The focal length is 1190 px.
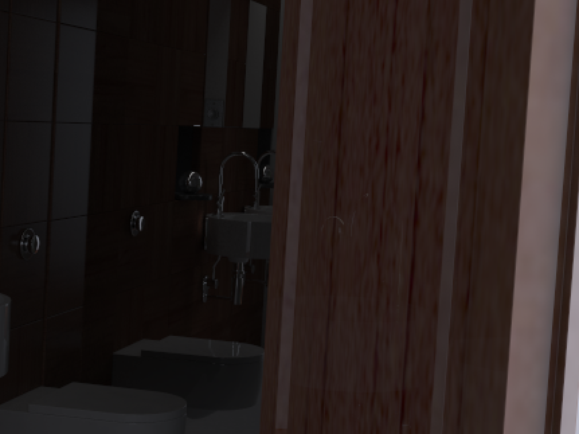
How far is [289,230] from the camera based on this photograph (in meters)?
1.17

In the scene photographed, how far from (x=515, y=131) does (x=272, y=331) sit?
0.66 meters

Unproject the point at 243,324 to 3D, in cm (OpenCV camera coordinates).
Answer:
(-15, 37, 408)

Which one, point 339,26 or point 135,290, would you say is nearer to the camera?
point 339,26

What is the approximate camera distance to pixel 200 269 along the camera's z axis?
4106 millimetres

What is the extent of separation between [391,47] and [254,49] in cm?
320

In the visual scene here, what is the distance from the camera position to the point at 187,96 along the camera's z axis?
408 centimetres

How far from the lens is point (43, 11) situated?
12.3 ft

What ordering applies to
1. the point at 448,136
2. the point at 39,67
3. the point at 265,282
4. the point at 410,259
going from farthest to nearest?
the point at 265,282, the point at 39,67, the point at 410,259, the point at 448,136

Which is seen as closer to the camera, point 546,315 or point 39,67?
point 546,315

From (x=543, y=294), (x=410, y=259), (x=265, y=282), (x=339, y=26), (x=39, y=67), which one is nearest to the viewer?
(x=543, y=294)

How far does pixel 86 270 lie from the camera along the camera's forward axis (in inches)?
166

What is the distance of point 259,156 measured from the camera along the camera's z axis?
4.03m

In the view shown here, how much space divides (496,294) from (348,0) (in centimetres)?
43

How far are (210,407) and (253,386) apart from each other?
17 centimetres

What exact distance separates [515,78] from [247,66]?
3.45 m

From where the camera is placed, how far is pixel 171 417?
142 inches

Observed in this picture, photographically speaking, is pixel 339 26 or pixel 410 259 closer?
pixel 410 259

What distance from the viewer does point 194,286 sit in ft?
13.5

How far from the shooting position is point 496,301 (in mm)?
616

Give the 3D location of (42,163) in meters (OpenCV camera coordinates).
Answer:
(-0.78, -0.17, 3.83)

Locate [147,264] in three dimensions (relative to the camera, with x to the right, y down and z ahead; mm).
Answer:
(-489, 162, 4152)

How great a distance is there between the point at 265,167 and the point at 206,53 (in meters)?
0.44
